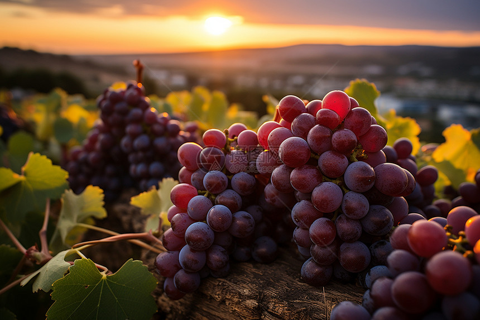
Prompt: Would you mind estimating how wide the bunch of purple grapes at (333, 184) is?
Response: I'd say 9.1 cm.

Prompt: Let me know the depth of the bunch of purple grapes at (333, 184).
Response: I'd estimate 23.7 cm.

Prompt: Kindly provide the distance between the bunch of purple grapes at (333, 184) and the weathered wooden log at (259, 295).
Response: About 9.4 cm apart.

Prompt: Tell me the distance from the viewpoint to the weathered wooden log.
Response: Maybe 26.5 cm.

